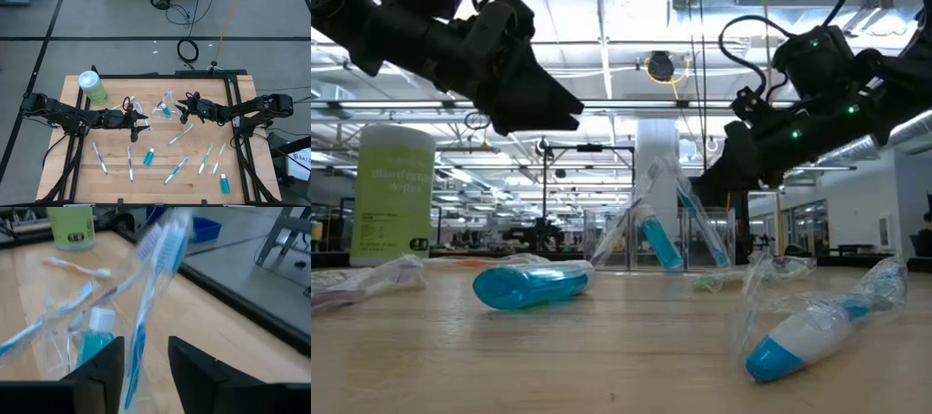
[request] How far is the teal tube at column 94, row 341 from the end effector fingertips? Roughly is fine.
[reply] Something like 3 in.
